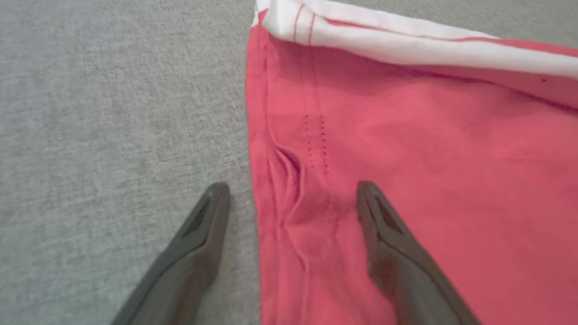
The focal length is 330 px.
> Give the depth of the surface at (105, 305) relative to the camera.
Looks like 80 mm.
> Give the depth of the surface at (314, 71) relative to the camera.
Looks like 134 mm.
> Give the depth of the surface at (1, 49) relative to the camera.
Looks like 121 mm.
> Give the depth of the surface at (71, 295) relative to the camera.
Looks like 80 mm.
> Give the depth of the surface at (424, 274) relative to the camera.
Looks like 74 mm.
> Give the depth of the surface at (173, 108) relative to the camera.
Looks like 117 mm.
